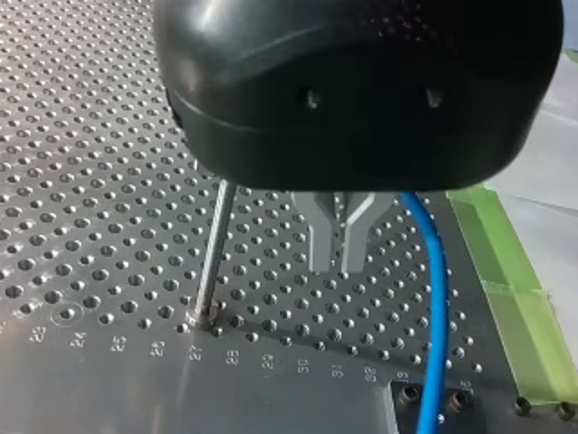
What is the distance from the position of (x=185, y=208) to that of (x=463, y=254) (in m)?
0.209

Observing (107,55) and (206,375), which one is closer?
(206,375)

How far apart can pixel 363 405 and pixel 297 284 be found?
8.8 cm

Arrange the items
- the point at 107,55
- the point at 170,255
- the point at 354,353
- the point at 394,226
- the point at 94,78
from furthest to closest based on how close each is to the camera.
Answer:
the point at 107,55 > the point at 94,78 > the point at 394,226 > the point at 170,255 > the point at 354,353

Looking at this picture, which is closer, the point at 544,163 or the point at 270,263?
the point at 270,263

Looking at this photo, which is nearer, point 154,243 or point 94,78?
point 154,243

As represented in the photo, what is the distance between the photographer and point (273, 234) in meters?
0.383

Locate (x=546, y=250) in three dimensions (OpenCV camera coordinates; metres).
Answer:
(0.209, 0.027, 0.444)

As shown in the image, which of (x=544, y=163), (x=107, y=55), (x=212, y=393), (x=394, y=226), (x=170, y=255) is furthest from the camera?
(x=544, y=163)

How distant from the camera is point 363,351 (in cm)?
32.3

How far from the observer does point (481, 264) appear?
0.409 m

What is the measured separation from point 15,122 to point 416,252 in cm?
30.7

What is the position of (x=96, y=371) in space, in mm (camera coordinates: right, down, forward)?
(-96, 77, 274)

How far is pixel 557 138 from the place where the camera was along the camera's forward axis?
643 millimetres

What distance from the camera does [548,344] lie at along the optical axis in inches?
14.30

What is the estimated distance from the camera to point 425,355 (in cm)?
33.0

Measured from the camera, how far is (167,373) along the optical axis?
282mm

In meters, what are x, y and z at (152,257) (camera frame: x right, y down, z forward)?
(-0.084, 0.025, 0.338)

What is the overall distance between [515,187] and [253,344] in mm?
323

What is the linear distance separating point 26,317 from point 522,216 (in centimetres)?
39.0

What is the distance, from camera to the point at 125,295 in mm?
313

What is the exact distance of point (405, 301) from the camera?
14.25 inches

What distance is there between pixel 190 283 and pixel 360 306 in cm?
10.8
